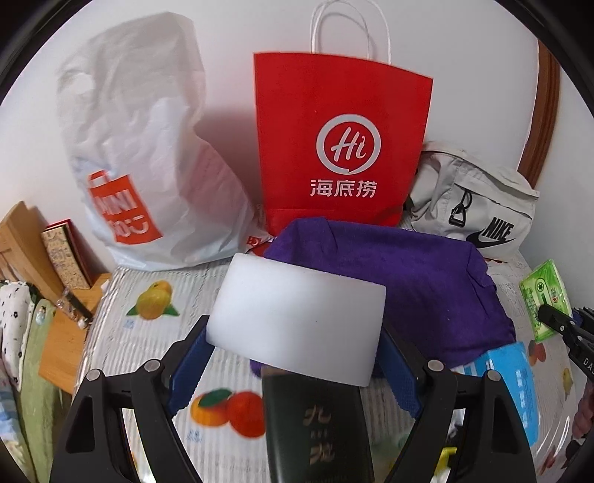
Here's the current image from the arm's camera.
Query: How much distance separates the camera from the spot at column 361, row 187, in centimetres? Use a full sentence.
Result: The distance between the lens and the spot at column 361, row 187 is 30.4cm.
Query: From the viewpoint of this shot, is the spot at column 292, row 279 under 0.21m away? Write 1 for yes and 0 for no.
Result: 1
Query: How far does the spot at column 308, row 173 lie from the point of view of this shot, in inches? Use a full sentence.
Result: Along the camera's viewing axis, the spot at column 308, row 173 is 11.3in out.
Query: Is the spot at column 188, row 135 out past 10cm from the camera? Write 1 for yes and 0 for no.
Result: 1
